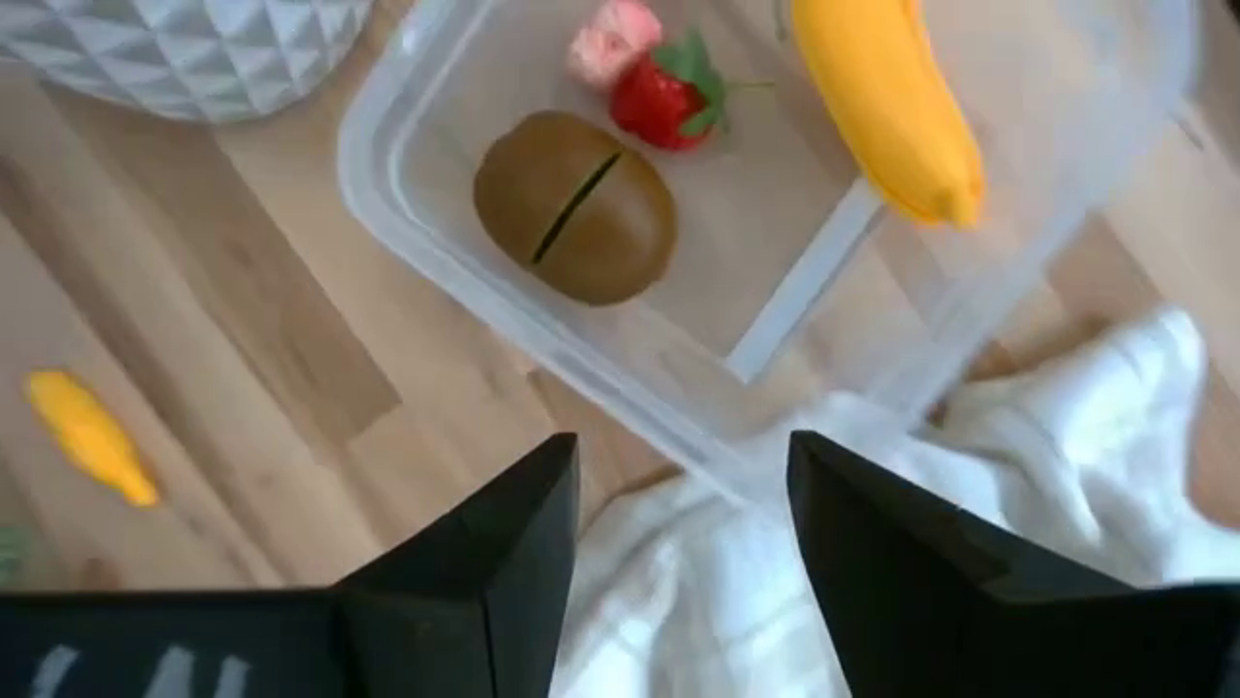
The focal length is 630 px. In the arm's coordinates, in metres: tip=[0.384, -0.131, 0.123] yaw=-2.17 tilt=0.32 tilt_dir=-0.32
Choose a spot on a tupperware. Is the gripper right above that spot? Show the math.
Tupperware: pixel (820, 299)
Where the gripper would land: (690, 381)
Gap right in the image ≈ 0.047 m
Gap up in the image ≈ 0.031 m
Image right, in the arm's axes = (cos(yaw), sin(yaw)) = (cos(-2.17), sin(-2.17)) = (-0.564, -0.826)
Image up, in the arm's axes = (-sin(yaw), cos(yaw)) = (0.826, -0.564)
Move = gap right × image right + gap up × image up = 0.047 × (-0.564, -0.826) + 0.031 × (0.826, -0.564) = (-0.001, -0.056) m
Goal = tip + move = (0.384, -0.131) + (-0.001, -0.056) = (0.383, -0.187) m
Distance to move = √((-0.001)² + (-0.056)²) = 0.056 m
Lined up (within 0.02 m)? 0.056 ≥ 0.02, so no
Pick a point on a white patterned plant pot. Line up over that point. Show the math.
White patterned plant pot: pixel (217, 61)
Where the gripper would land: (690, 381)
Gap right in the image ≈ -0.140 m
Gap up in the image ≈ 0.098 m
Image right, in the arm's axes = (cos(yaw), sin(yaw)) = (cos(-2.17), sin(-2.17)) = (-0.564, -0.826)
Image up, in the arm's axes = (-sin(yaw), cos(yaw)) = (0.826, -0.564)
Move = gap right × image right + gap up × image up = -0.140 × (-0.564, -0.826) + 0.098 × (0.826, -0.564) = (0.160, 0.060) m
Goal = tip + move = (0.384, -0.131) + (0.160, 0.060) = (0.544, -0.071) m
Distance to move = √(0.160² + 0.060²) = 0.171 m
Lined up to begin with (within 0.02 m)? 0.171 ≥ 0.02, so no
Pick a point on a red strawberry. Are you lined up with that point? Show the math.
Red strawberry: pixel (669, 94)
Where the gripper would land: (690, 381)
Gap right in the image ≈ -0.008 m
Gap up in the image ≈ 0.093 m
Image right, in the arm's axes = (cos(yaw), sin(yaw)) = (cos(-2.17), sin(-2.17)) = (-0.564, -0.826)
Image up, in the arm's axes = (-sin(yaw), cos(yaw)) = (0.826, -0.564)
Move = gap right × image right + gap up × image up = -0.008 × (-0.564, -0.826) + 0.093 × (0.826, -0.564) = (0.081, -0.046) m
Goal = tip + move = (0.384, -0.131) + (0.081, -0.046) = (0.465, -0.177) m
Distance to move = √(0.081² + (-0.046)²) = 0.093 m
Lined up (within 0.02 m)? 0.093 ≥ 0.02, so no
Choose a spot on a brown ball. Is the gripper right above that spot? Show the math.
Brown ball: pixel (574, 204)
Where the gripper would land: (690, 381)
Gap right in the image ≈ -0.035 m
Gap up in the image ≈ 0.057 m
Image right, in the arm's axes = (cos(yaw), sin(yaw)) = (cos(-2.17), sin(-2.17)) = (-0.564, -0.826)
Image up, in the arm's axes = (-sin(yaw), cos(yaw)) = (0.826, -0.564)
Move = gap right × image right + gap up × image up = -0.035 × (-0.564, -0.826) + 0.057 × (0.826, -0.564) = (0.067, -0.003) m
Goal = tip + move = (0.384, -0.131) + (0.067, -0.003) = (0.451, -0.134) m
Distance to move = √(0.067² + (-0.003)²) = 0.067 m
Lined up (within 0.02 m)? 0.067 ≥ 0.02, so no
